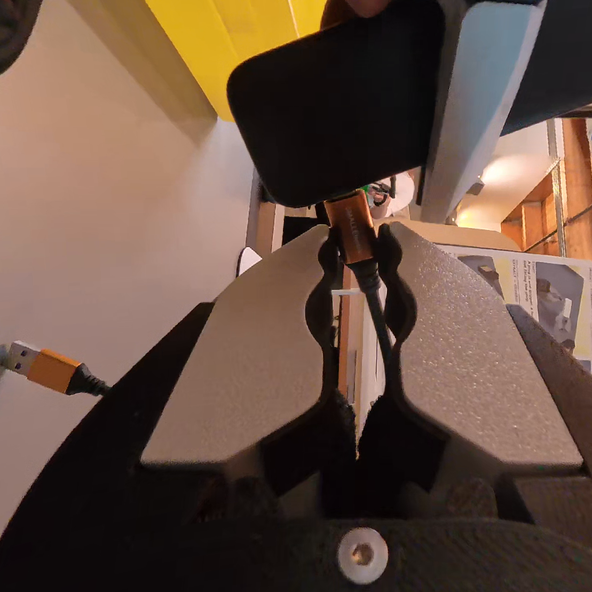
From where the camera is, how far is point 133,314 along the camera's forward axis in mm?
311

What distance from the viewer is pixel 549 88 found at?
9.7cm

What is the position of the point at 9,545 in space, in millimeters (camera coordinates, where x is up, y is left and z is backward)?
(-31, 34, -63)

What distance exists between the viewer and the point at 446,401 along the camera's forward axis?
0.235ft

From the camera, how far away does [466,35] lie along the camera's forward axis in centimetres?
7.5

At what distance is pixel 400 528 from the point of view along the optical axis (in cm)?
5.4

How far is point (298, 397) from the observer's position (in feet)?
0.249

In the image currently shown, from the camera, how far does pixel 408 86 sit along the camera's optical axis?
9.2cm

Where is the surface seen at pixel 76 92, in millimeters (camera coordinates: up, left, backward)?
(110, 112, -240)

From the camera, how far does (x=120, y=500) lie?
0.066 metres

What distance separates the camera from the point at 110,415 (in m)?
0.078
